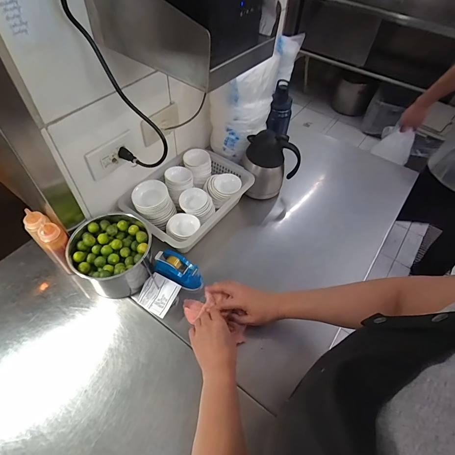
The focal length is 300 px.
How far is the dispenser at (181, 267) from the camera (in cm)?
69.2
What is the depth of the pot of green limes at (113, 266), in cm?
69.5
